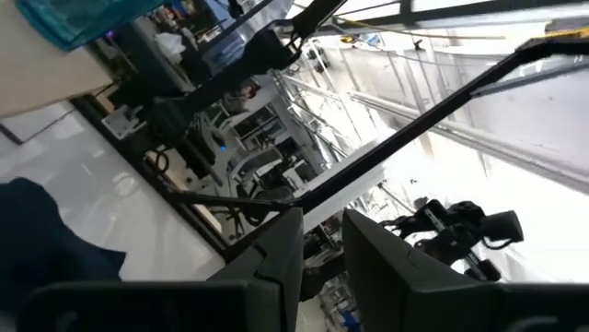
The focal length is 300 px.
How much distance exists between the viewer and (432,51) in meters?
3.225

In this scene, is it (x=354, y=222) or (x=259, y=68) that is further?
(x=259, y=68)

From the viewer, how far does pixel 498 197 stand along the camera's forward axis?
3.414 m

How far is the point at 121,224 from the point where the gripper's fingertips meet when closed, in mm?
525

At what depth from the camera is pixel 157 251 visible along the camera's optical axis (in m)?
0.576

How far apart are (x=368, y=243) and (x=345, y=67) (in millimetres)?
4945

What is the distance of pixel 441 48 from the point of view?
10.157ft

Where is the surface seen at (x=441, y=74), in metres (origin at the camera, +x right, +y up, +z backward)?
(1.574, 1.049, -3.239)

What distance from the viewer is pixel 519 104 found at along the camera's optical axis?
8.687ft

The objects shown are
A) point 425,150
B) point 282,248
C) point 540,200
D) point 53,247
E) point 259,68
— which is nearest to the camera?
point 282,248

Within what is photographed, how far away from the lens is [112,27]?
0.342 m

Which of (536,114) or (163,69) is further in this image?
(536,114)

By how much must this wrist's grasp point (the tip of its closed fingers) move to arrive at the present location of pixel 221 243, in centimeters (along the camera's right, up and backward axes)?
(-22.2, -18.5, -71.8)

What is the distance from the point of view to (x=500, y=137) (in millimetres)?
3030

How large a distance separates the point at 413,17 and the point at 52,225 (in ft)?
8.103

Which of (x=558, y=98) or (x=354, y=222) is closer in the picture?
(x=354, y=222)

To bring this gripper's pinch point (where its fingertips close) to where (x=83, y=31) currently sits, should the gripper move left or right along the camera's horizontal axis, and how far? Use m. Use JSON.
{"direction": "left", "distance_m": 0.252}

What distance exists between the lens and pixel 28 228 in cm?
29.5

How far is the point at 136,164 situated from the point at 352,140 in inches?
163.62

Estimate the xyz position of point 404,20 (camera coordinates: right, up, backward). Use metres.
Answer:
(0.822, 1.147, -2.272)

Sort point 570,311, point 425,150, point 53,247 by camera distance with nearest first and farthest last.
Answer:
point 570,311
point 53,247
point 425,150

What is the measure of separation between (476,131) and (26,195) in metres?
3.711

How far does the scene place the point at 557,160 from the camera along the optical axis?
2.555 metres

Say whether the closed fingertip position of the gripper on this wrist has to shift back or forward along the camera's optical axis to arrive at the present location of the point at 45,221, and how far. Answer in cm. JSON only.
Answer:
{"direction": "forward", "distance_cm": 20.7}

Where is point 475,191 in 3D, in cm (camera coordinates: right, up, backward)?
(219.1, -25.9, -364.4)

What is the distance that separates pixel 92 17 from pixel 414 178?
14.110ft

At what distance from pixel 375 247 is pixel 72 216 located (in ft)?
1.619
